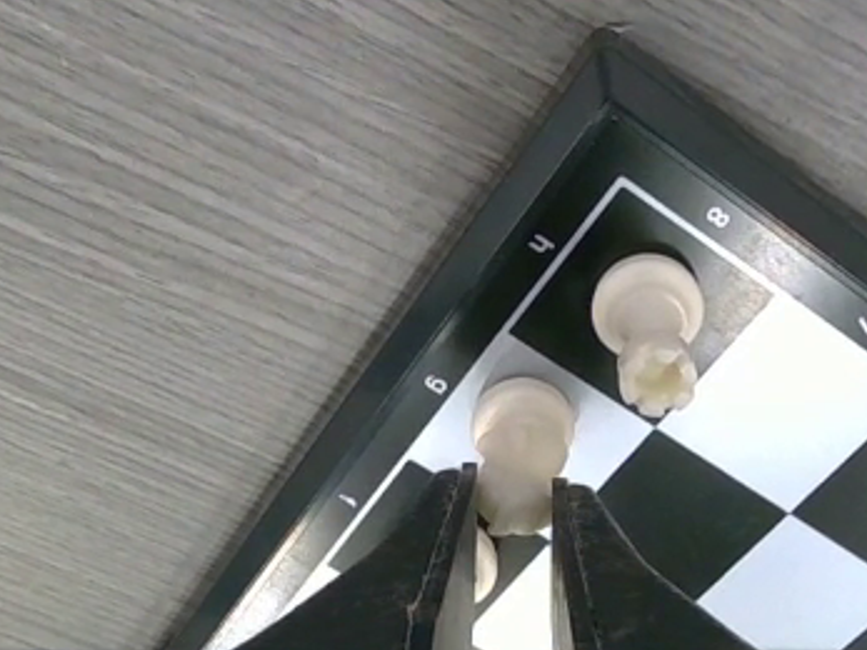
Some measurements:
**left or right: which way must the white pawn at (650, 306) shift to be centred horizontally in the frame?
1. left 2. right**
1. left

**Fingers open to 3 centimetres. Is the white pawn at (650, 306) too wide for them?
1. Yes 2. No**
2. No

